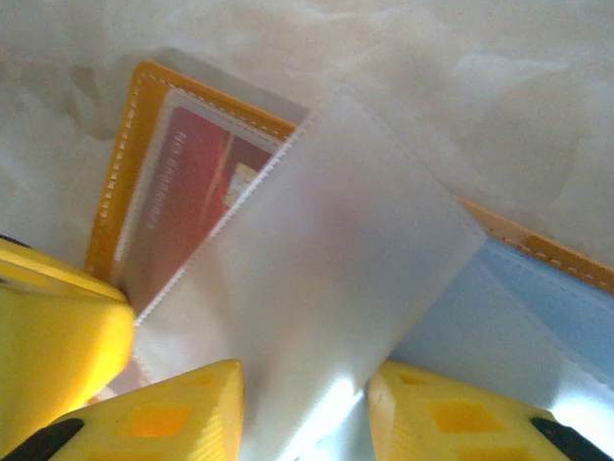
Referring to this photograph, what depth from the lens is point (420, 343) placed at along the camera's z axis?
0.085 meters

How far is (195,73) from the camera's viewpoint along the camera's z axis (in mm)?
105

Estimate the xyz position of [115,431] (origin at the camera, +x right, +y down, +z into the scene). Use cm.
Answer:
(-3.1, 3.2, 6.1)

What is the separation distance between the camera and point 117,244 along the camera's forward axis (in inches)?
4.48

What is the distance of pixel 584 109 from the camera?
3.09 inches

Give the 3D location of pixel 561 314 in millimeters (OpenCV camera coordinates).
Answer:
(47, 16, 71)

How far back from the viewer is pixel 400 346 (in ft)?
0.286

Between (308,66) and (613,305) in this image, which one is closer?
(613,305)

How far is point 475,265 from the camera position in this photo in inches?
3.12

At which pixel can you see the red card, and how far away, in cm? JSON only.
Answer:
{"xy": [192, 180], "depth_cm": 10.1}

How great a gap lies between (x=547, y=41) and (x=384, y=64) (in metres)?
0.033

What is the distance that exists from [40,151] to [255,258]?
0.282 ft

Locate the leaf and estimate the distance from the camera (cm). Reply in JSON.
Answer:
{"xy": [336, 249], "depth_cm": 8.7}

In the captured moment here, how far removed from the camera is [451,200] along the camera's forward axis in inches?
3.25

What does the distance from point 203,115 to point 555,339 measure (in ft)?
0.305

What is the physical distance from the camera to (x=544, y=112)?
8.1 centimetres

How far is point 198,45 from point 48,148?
0.061 m
